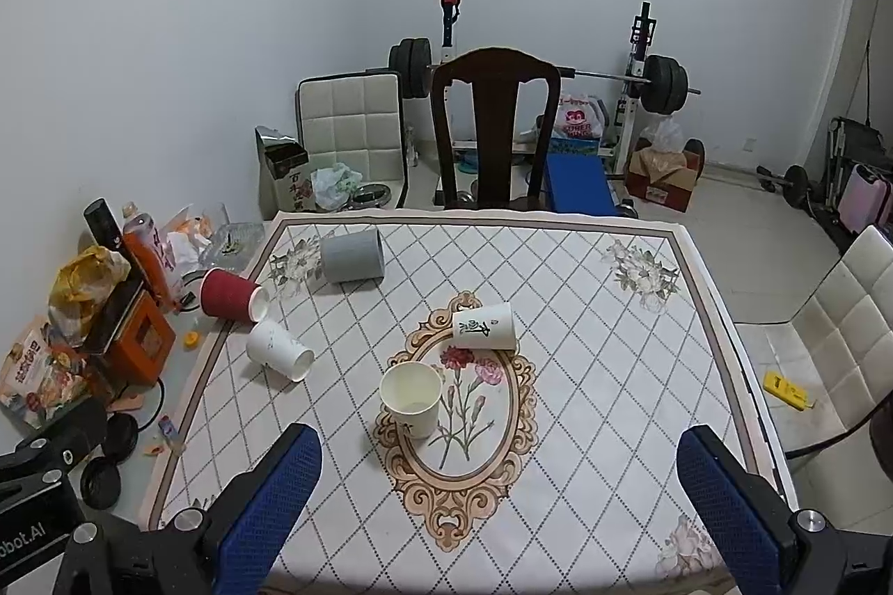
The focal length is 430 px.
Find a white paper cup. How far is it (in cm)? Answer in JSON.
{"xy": [411, 398], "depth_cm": 49.7}
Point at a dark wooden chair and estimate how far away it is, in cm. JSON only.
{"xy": [495, 132], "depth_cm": 135.4}
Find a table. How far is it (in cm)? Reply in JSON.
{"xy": [606, 390], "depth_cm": 59.9}
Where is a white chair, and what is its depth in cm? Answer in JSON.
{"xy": [864, 334], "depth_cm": 81.3}
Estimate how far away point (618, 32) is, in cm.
199.1
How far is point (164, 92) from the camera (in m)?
0.669
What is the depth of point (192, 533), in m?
0.064
